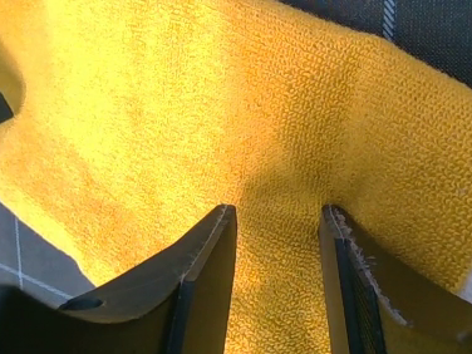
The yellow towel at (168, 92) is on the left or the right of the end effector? For the yellow towel at (168, 92), it's left.
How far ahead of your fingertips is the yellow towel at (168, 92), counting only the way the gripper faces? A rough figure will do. 4 centimetres from the fingertips.
